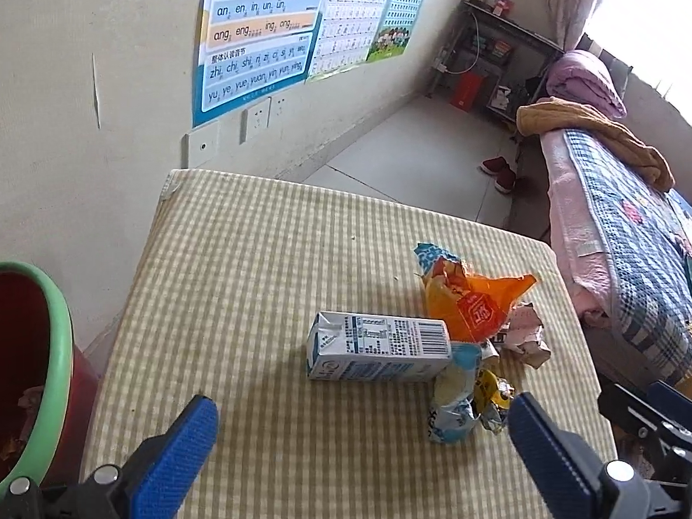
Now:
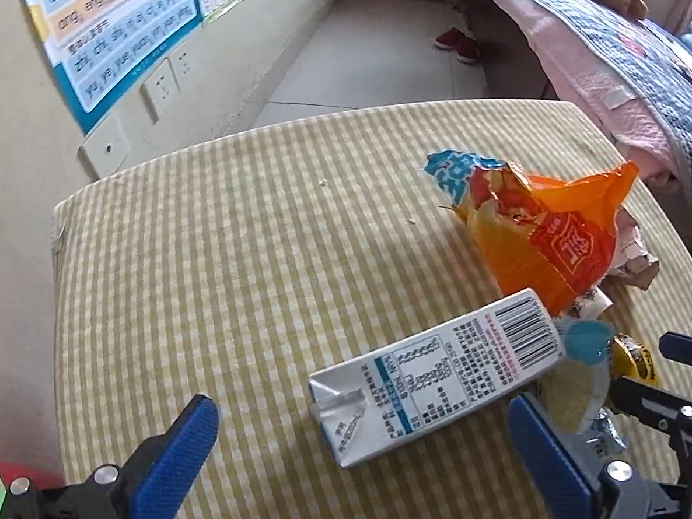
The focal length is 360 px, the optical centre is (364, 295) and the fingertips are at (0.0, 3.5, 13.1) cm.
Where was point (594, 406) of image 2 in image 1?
[462, 395]
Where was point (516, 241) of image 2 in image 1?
[448, 302]
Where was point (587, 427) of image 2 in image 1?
[454, 405]
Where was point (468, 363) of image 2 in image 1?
[396, 337]
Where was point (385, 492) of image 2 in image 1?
[327, 404]
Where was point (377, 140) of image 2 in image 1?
[394, 225]
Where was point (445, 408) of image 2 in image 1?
[377, 350]
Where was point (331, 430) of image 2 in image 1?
[320, 337]
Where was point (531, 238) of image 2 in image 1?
[458, 303]
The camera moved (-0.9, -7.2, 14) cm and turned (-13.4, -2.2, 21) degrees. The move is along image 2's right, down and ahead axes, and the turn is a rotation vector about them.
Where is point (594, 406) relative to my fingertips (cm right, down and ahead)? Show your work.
Same point in image 1: (462, 395)
Lens distortion: too large to triangulate
Depth by eye ≈ 14.0 cm
Right of the camera ≈ 10.9 cm
Down from the camera ≈ 5.3 cm
Offset = (right, down, depth) − fingertips = (10.9, 5.3, 14.0) − (0.0, 3.5, 13.1) = (10.9, 1.8, 0.9) cm
Between the fingers? no
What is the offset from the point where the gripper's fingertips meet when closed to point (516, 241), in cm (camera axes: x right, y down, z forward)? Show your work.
Same point in image 1: (448, 302)
Lens distortion: too large to triangulate
Depth by eye ≈ 18.5 cm
Right of the camera ≈ 8.4 cm
Down from the camera ≈ -3.0 cm
Offset = (right, down, depth) − fingertips = (8.4, -3.0, 18.5) − (0.0, 3.5, 13.1) = (8.4, -6.5, 5.4) cm
Between the fingers? no
